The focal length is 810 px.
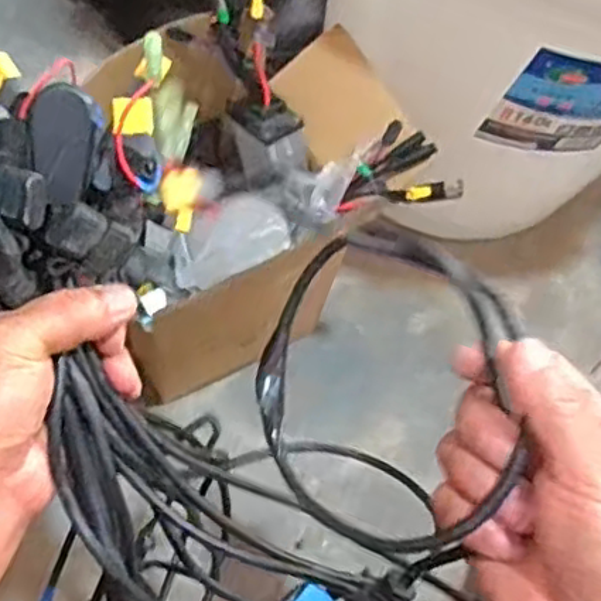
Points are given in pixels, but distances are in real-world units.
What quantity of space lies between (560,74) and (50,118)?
17.03 inches

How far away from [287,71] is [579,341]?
48.2cm

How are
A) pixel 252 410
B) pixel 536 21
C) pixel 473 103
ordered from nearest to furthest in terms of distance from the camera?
pixel 536 21 → pixel 473 103 → pixel 252 410

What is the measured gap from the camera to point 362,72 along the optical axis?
669 mm

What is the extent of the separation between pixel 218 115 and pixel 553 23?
281 mm

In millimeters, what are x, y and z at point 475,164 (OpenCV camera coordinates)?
(175, -138, 838)

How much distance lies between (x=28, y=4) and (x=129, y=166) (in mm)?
814

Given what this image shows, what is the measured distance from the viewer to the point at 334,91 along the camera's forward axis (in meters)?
0.68

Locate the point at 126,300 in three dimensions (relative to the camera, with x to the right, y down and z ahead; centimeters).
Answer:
(-7.8, 0.0, 35.8)

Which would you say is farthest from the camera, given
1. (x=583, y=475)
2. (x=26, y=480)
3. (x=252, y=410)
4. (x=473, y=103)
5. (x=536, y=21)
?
(x=252, y=410)

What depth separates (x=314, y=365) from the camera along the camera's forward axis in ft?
3.08

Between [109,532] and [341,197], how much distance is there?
0.34 metres

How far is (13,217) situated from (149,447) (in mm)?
125

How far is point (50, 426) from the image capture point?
34.6 centimetres

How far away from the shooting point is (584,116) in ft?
2.25

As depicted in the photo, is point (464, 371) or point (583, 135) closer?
point (464, 371)

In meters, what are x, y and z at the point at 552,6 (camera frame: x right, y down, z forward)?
(0.190, -0.225, 0.637)

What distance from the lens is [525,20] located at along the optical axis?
667 mm

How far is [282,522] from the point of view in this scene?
0.84m

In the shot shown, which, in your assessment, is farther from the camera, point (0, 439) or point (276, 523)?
point (276, 523)

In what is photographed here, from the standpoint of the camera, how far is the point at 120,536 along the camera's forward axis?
37.4cm

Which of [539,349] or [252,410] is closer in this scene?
[539,349]

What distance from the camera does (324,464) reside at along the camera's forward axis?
88.0 centimetres
